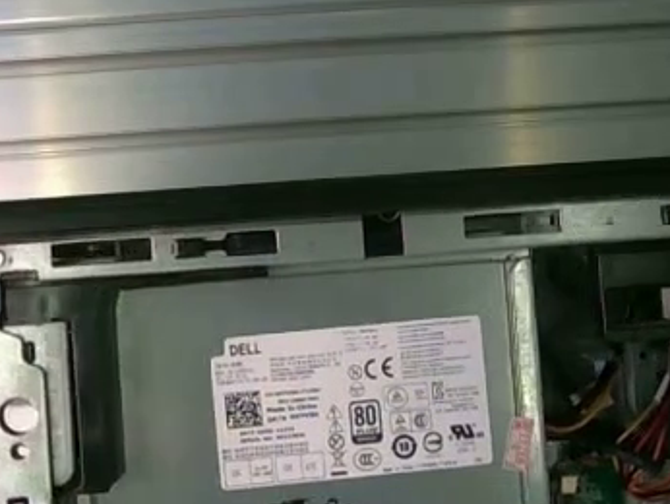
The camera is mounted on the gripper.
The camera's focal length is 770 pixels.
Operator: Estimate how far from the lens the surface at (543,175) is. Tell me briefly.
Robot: 217 millimetres.
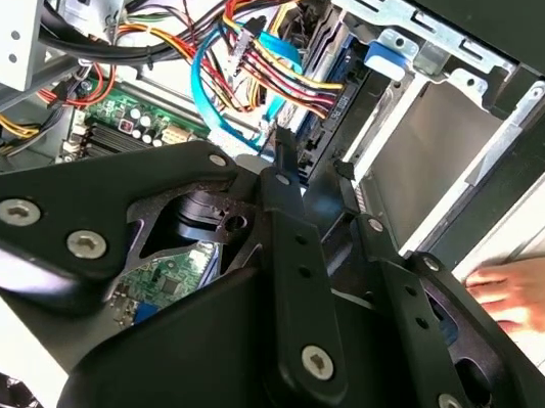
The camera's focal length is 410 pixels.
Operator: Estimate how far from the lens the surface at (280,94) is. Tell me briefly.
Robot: 176 millimetres.
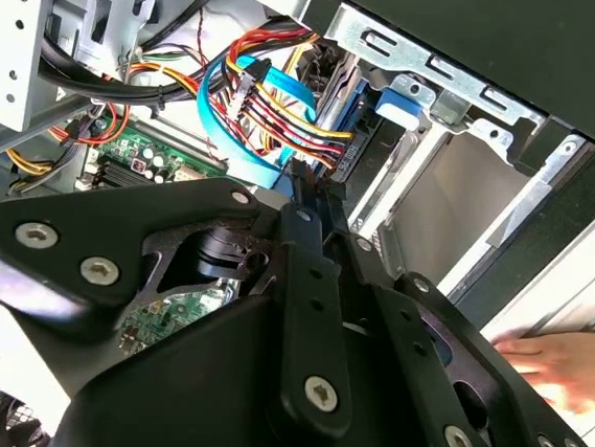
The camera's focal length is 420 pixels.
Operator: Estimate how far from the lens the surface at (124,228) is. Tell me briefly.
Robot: 82 millimetres.
